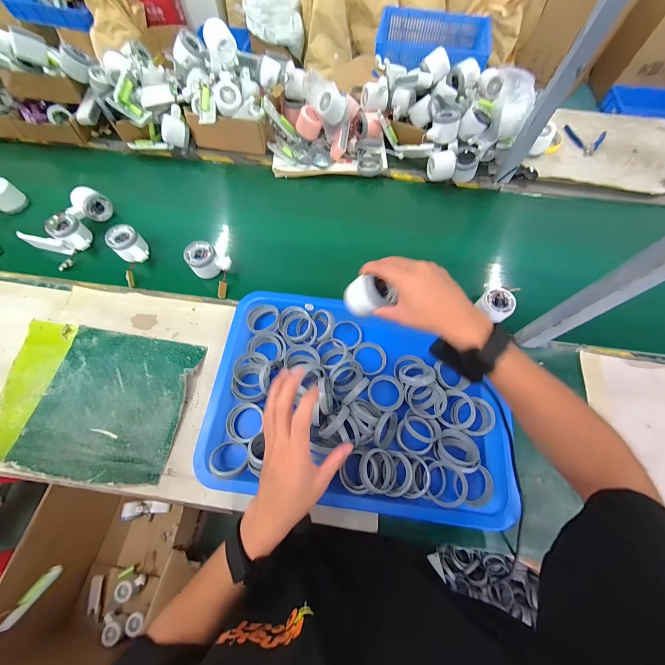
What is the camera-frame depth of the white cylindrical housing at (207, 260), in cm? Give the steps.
Edges: (188, 244), (227, 271)
True span across the view ≈ 9.8 cm
Span in pixels = sqrt((227 - 188)^2 + (271 - 244)^2) = 47 px
Focal length ≈ 280 px
Depth = focal length * true span / span in pixels = 280 * 9.8 / 47 = 58.4 cm
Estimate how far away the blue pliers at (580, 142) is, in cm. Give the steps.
Edges: (563, 128), (606, 135)
True span across the view ≈ 12.2 cm
Span in pixels = sqrt((606 - 563)^2 + (135 - 128)^2) = 44 px
Depth = focal length * true span / span in pixels = 280 * 12.2 / 44 = 77.6 cm
